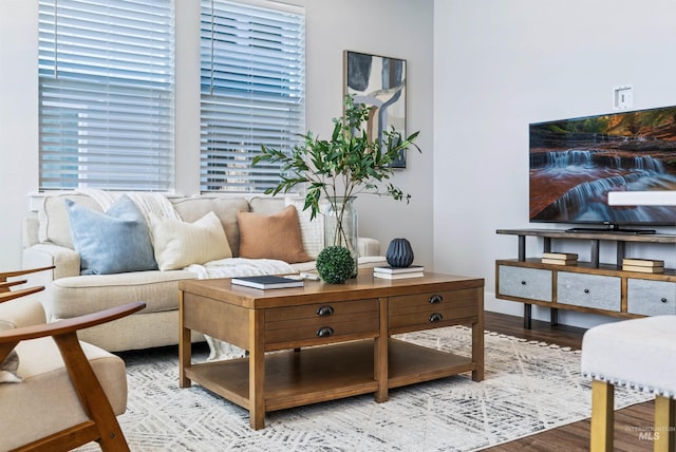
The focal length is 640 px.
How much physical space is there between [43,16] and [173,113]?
97cm

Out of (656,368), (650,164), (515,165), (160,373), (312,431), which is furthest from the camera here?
(515,165)

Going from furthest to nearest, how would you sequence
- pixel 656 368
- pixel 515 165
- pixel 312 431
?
pixel 515 165 > pixel 312 431 > pixel 656 368

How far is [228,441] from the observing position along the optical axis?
2213mm

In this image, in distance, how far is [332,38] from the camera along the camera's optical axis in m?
5.13

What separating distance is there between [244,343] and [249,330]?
8 cm

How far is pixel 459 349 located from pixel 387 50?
9.28 feet

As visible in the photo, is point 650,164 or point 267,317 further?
point 650,164

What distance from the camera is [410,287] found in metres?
2.77

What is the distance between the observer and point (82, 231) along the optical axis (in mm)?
3475

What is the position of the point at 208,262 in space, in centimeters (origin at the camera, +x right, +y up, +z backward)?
(-76, -21, -379)

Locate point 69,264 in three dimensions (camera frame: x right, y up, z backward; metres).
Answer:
(-1.35, -0.19, -3.24)

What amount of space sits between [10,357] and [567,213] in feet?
12.0

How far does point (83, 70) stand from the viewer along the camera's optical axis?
162 inches

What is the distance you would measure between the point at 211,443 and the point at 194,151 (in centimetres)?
269

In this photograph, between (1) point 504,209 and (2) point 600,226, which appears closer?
(2) point 600,226

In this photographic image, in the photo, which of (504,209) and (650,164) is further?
(504,209)

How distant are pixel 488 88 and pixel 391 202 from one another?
3.98 feet

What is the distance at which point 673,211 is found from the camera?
12.4 feet

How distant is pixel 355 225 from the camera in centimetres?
294

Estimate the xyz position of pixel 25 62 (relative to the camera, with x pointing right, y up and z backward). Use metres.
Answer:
(-1.89, 0.99, -3.90)

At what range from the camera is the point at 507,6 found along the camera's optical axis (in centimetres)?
499

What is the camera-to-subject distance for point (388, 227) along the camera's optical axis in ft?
17.8
